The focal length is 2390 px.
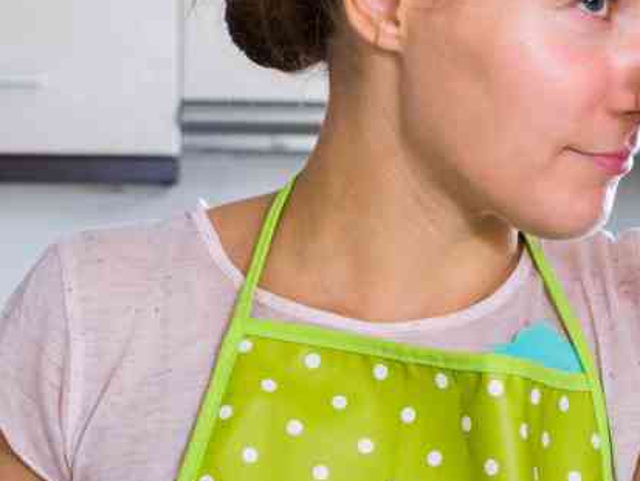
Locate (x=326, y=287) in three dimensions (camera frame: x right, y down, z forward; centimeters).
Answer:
(0, 3, 149)

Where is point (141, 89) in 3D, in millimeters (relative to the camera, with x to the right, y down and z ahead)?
(-197, -167, 2646)

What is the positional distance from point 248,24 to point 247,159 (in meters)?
1.43

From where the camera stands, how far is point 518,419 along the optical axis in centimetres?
144

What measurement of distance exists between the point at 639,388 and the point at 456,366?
11 cm

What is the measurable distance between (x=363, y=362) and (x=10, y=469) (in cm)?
22

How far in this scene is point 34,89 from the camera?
2636 mm

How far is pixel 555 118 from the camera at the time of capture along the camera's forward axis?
1310 mm

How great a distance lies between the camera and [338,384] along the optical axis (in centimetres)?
145

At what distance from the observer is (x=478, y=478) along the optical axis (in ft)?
4.74

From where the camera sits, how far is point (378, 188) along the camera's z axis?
146 centimetres

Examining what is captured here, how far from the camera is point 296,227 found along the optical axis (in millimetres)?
1500

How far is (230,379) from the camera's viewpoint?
4.73 ft

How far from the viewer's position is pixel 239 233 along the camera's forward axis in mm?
1516

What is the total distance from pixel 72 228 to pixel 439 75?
1602 millimetres

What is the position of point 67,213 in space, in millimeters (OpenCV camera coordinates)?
(-312, -34, 2943)

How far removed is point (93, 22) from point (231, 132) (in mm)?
199
